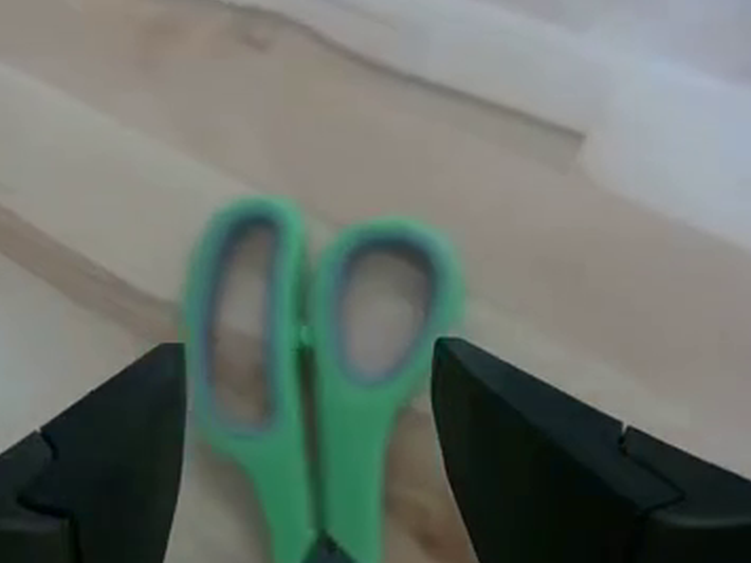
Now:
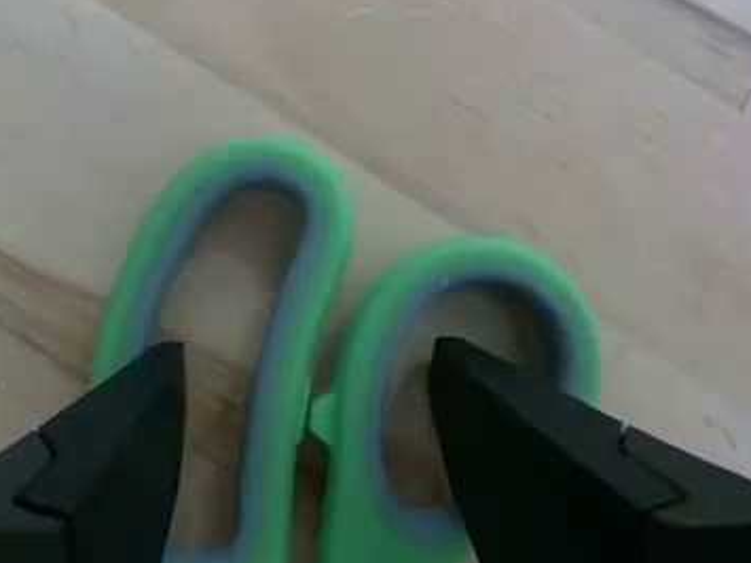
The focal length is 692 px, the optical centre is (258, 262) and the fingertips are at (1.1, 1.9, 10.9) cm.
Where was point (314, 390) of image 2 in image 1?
[299, 323]
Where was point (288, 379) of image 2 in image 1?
[284, 326]
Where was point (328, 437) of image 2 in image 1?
[310, 344]
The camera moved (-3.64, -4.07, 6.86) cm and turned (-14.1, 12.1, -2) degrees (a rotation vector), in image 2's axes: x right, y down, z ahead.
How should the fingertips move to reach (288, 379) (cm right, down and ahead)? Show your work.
Match in image 1: (284, 326)
Lens distortion: small
Corrected for the turn = (284, 326) rotated by (14.1, -12.1, 2) degrees = (136, 152)
Parallax in y = 152 − 379 = -227 px
Pixels from centre = 152 − 262 = -110 px
Depth = (focal length × move down − pixels from centre × move ahead) / parallax = (692 × (-4.07) − (-110) × 6.86) / (-227) = (-2816.44 − (-754.6)) / (-227) = -2061.84 / (-227) = 9.1 cm
Right of the camera = (x − centre x) × depth / focal length = (288 − 258) × 9.1 / 692 = 0.4 cm
Down from the camera = (y − centre y) × depth / focal length = (379 − 262) × 9.1 / 692 = 1.5 cm
From the fingertips = (right, down, depth) − fingertips = (0.4, 1.5, 9.1) − (1.1, 1.9, 10.9) = (-0.7, -0.4, -1.8) cm
Between the fingers? yes
